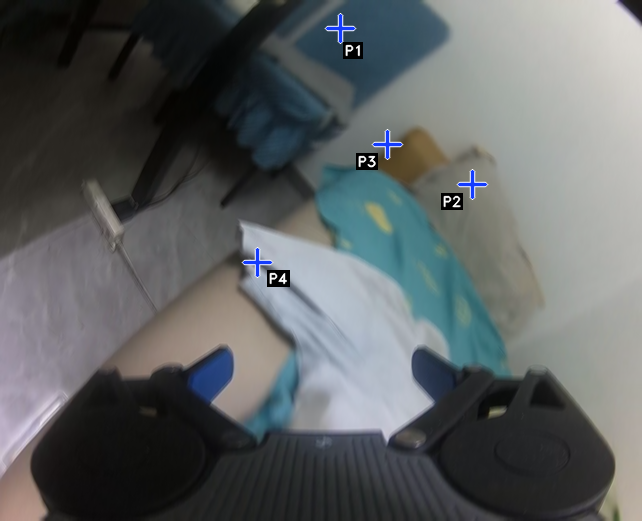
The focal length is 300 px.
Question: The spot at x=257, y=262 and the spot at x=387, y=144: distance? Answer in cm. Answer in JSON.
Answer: {"answer_cm": 92.4}

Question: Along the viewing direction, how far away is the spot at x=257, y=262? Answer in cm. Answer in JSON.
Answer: {"answer_cm": 28.6}

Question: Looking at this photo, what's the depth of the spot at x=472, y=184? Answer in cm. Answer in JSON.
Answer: {"answer_cm": 84.2}

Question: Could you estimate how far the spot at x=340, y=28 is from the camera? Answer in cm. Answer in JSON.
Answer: {"answer_cm": 77.4}

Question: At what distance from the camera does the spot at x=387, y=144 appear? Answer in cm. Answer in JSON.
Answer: {"answer_cm": 101.3}

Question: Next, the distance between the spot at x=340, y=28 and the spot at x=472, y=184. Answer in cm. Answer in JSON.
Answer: {"answer_cm": 71.9}

